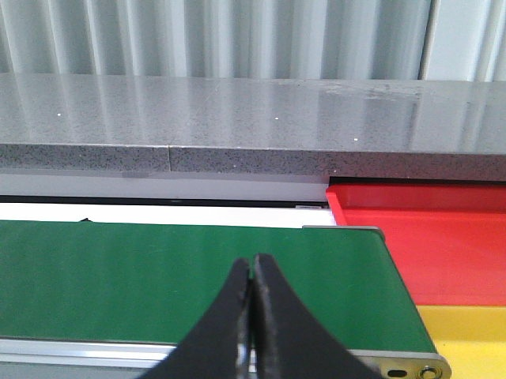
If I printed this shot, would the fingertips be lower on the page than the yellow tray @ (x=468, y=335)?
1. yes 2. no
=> 2
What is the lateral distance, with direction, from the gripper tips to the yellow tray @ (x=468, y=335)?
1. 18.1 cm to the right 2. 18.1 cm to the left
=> 1
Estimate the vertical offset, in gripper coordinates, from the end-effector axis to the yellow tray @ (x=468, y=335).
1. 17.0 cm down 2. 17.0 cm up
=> 1
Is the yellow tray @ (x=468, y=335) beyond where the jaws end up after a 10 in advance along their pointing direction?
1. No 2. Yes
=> 1
